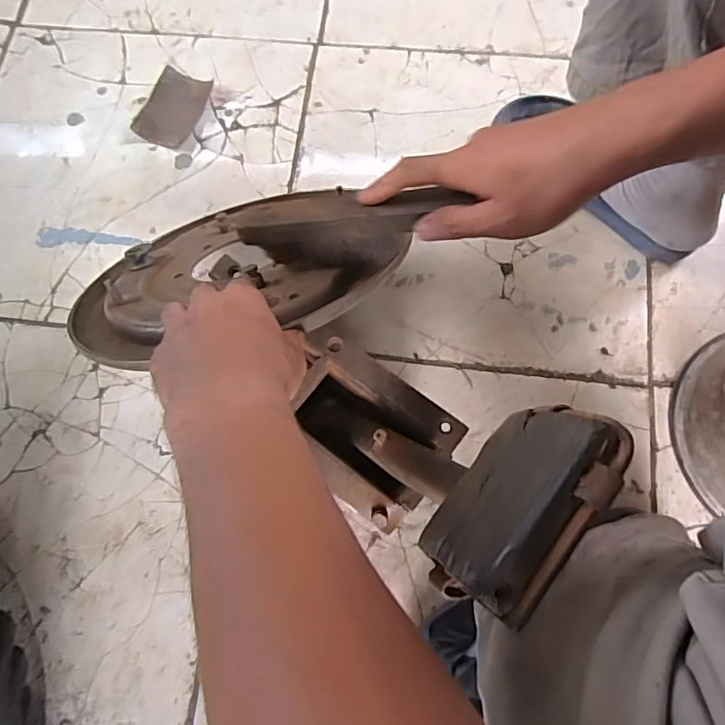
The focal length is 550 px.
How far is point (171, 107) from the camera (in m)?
0.660
